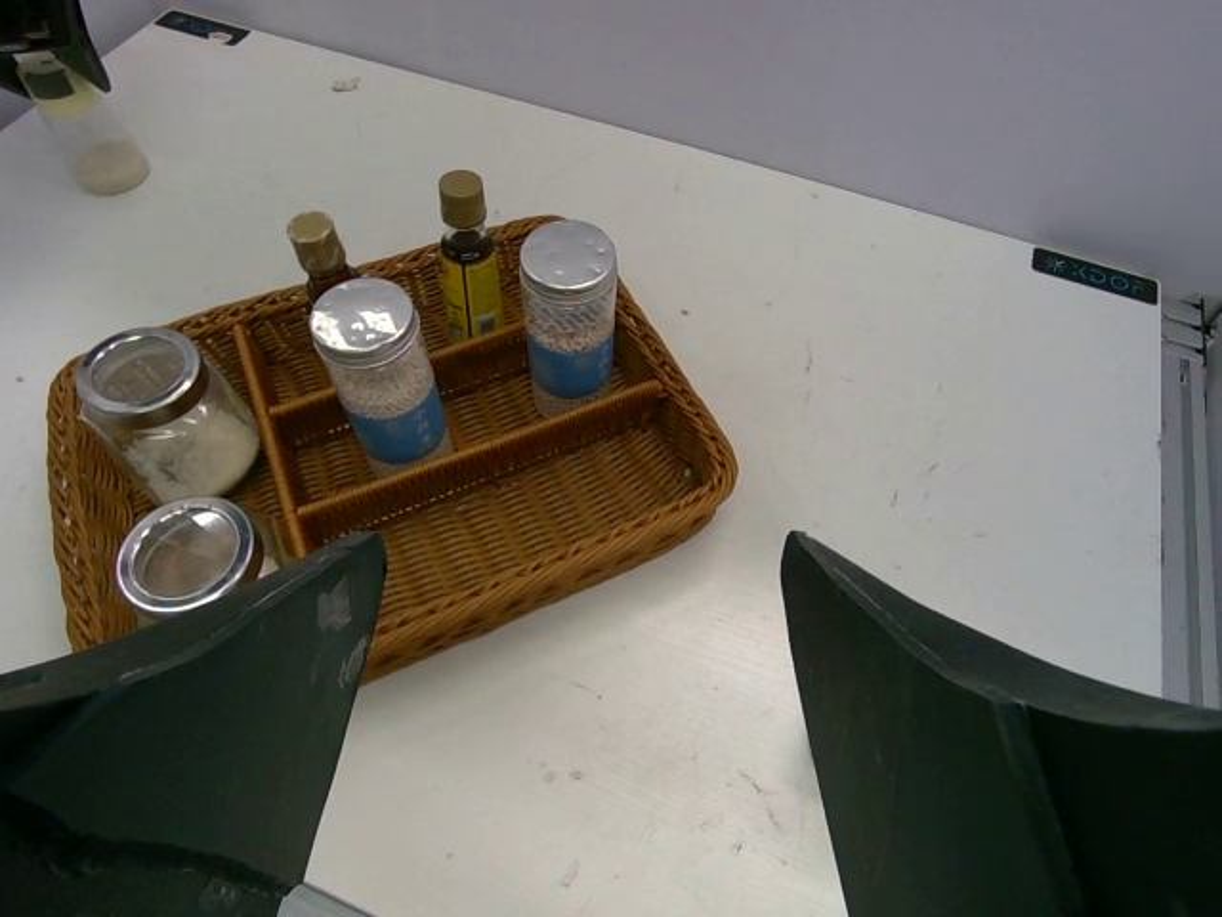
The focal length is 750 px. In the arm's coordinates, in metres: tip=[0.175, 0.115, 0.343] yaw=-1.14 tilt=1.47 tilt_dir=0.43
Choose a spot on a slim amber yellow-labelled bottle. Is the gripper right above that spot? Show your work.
Slim amber yellow-labelled bottle: pixel (468, 247)
Where the gripper would land: (591, 817)
Error right in the image ~ -0.086 m
Error up in the image ~ 0.328 m
Image right, in the arm's axes = (cos(yaw), sin(yaw)) = (cos(-1.14), sin(-1.14)) = (0.418, -0.909)
Image up, in the arm's axes = (-sin(yaw), cos(yaw)) = (0.909, 0.418)
Move = error right * image right + error up * image up = -0.086 * (0.418, -0.909) + 0.328 * (0.909, 0.418) = (0.262, 0.215) m
New position = tip + move = (0.175, 0.115) + (0.262, 0.215) = (0.437, 0.330) m
Length of the move = sqrt(0.262**2 + 0.215**2) = 0.339 m
Lined up (within 0.02 m)? 0.339 >= 0.02, so no
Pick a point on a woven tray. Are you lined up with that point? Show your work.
Woven tray: pixel (541, 507)
Where the gripper would land: (591, 817)
Error right in the image ~ -0.038 m
Error up in the image ~ 0.198 m
Image right, in the arm's axes = (cos(yaw), sin(yaw)) = (cos(-1.14), sin(-1.14)) = (0.418, -0.909)
Image up, in the arm's axes = (-sin(yaw), cos(yaw)) = (0.909, 0.418)
Move = error right * image right + error up * image up = -0.038 * (0.418, -0.909) + 0.198 * (0.909, 0.418) = (0.164, 0.117) m
New position = tip + move = (0.175, 0.115) + (0.164, 0.117) = (0.339, 0.232) m
Length of the move = sqrt(0.164**2 + 0.117**2) = 0.201 m
Lined up (within 0.02 m)? 0.201 >= 0.02, so no
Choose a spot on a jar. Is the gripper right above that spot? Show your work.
Jar: pixel (172, 419)
Where the gripper would land: (591, 817)
Error right in the image ~ -0.253 m
Error up in the image ~ 0.200 m
Image right, in the arm's axes = (cos(yaw), sin(yaw)) = (cos(-1.14), sin(-1.14)) = (0.418, -0.909)
Image up, in the arm's axes = (-sin(yaw), cos(yaw)) = (0.909, 0.418)
Move = error right * image right + error up * image up = -0.253 * (0.418, -0.909) + 0.200 * (0.909, 0.418) = (0.076, 0.314) m
New position = tip + move = (0.175, 0.115) + (0.076, 0.314) = (0.251, 0.429) m
Length of the move = sqrt(0.076**2 + 0.314**2) = 0.323 m
Lined up (within 0.02 m)? 0.323 >= 0.02, so no
